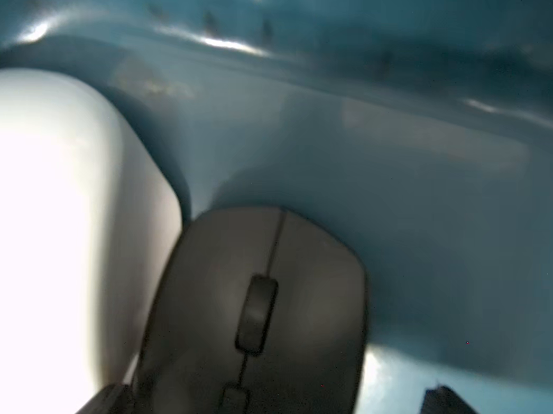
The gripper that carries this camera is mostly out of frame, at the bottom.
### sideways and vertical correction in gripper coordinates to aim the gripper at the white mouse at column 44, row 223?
left 5.4 cm, up 4.8 cm

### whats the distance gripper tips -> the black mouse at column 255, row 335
2.5 cm

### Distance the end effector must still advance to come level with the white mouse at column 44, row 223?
0.7 cm

